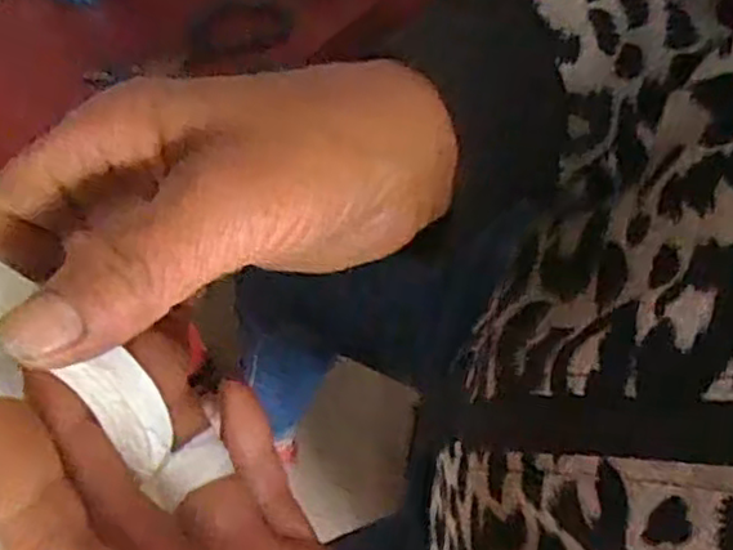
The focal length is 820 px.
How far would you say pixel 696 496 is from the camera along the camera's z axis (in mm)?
198

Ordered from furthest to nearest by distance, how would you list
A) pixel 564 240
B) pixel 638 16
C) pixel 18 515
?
1. pixel 564 240
2. pixel 638 16
3. pixel 18 515

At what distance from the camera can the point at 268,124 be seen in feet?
0.654

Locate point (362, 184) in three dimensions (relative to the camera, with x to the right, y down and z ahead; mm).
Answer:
(-1, -22, 206)

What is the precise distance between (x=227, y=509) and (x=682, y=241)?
147mm

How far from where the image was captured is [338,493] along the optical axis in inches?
42.16

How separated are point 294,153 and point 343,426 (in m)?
0.906

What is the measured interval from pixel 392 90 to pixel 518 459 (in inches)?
4.41

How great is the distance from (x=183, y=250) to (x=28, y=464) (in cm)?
6.0

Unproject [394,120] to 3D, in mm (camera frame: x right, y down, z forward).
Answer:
(7, -40, 214)

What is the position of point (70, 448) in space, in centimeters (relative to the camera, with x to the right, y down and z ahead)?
(-7.2, 4.2, 19.7)

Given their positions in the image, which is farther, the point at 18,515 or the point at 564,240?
the point at 564,240

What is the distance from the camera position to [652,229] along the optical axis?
0.244 meters

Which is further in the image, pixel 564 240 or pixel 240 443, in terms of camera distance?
pixel 564 240

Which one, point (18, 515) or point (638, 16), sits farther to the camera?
point (638, 16)

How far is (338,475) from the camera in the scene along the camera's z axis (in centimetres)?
107.3

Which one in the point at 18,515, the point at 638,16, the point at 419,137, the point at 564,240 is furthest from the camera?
the point at 564,240

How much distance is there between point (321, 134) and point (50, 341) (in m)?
0.080

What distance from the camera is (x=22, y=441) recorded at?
7.30 inches

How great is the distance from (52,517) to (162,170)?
0.086 metres

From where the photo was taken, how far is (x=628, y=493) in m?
0.210

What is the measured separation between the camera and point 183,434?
0.710ft

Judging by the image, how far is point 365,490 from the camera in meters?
1.077
